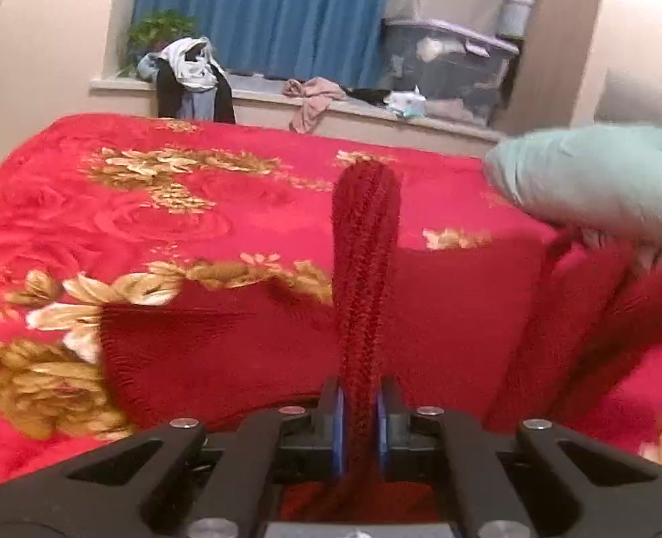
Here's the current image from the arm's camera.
Operator: What distance separates the spot at pixel x=449, y=39 from the spot at pixel x=388, y=29, in metres?
Robot: 0.62
Operator: In terms of distance from the camera, does the spot at pixel x=518, y=156 exceed the spot at pixel x=644, y=67?
Robot: no
Operator: Please report the distance between the lens and the spot at pixel x=449, y=39. [metres]
Robot: 2.31
Operator: Estimate the distance that separates the spot at pixel x=541, y=91 and the spot at pixel x=52, y=459. [metres]
Robot: 2.75
